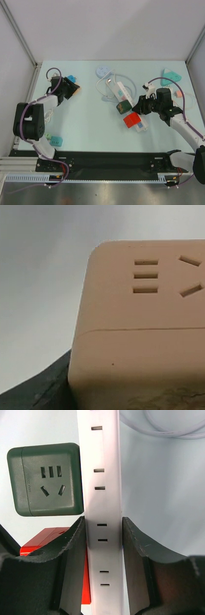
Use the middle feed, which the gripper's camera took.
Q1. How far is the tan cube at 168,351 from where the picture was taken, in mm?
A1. Maybe 101 millimetres.

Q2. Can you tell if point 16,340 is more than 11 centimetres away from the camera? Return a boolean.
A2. True

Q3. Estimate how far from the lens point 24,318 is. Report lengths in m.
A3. Close to 0.187 metres.

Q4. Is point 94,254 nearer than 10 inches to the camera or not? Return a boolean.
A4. True

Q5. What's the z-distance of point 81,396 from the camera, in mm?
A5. Its depth is about 105 millimetres.

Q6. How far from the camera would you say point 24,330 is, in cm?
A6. 18.8 centimetres or so.

